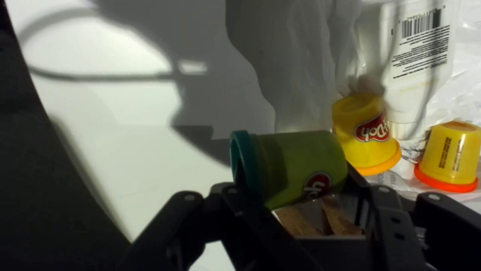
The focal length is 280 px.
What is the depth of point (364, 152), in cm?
22.1
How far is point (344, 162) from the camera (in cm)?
14.3
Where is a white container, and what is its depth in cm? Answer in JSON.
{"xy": [420, 71], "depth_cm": 20.2}
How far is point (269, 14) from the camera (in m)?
0.204
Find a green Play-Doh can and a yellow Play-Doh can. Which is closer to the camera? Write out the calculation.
Green Play-Doh can: at (301, 159), depth ~ 13.5 cm
Yellow Play-Doh can: at (360, 139), depth ~ 21.8 cm
Depths: 13.5 < 21.8
Closer to the camera: green Play-Doh can
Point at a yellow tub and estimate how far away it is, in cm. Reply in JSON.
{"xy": [448, 158], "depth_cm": 24.1}
